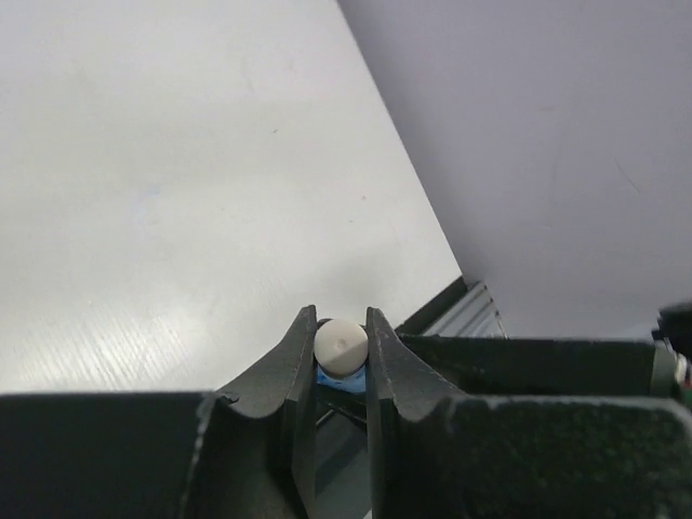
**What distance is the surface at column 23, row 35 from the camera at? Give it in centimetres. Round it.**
42 cm

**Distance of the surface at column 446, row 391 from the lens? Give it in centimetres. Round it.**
8 cm

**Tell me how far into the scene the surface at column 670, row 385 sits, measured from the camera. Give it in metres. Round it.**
0.13 m

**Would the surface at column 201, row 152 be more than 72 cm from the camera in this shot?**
no

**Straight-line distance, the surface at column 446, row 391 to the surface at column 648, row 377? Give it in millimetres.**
86 mm

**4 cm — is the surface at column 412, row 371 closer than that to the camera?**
no

